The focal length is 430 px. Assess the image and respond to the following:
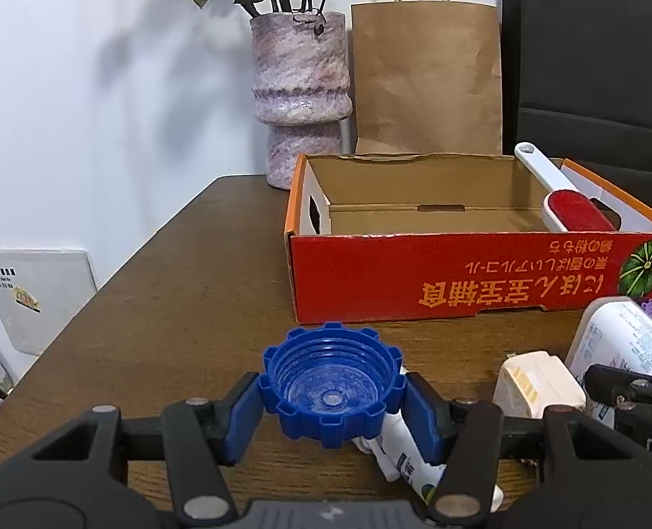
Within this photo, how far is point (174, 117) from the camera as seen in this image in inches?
26.09

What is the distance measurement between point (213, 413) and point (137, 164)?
712mm

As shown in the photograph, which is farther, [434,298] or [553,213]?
[553,213]

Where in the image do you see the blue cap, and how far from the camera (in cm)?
(332, 394), 14.8 cm

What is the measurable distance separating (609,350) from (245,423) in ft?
0.574

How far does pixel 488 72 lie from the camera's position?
508 mm

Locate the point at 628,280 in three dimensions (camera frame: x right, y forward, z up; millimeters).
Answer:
(248, 290, -12)

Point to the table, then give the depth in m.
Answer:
(198, 307), 0.331 m

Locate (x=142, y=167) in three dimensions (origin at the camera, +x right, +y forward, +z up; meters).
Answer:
(-0.331, 0.712, 0.176)

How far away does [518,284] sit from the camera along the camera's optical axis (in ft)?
0.947

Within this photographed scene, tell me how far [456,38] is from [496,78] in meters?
0.077

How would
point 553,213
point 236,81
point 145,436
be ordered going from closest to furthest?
1. point 145,436
2. point 553,213
3. point 236,81

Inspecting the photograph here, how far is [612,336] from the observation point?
0.580 ft

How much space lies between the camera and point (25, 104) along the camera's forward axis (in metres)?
0.671

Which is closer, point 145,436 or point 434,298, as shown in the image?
point 145,436

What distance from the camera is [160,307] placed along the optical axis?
333mm

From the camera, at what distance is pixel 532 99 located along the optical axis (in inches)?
18.69

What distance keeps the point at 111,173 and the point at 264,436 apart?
2.233ft

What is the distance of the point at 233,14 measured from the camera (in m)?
0.573
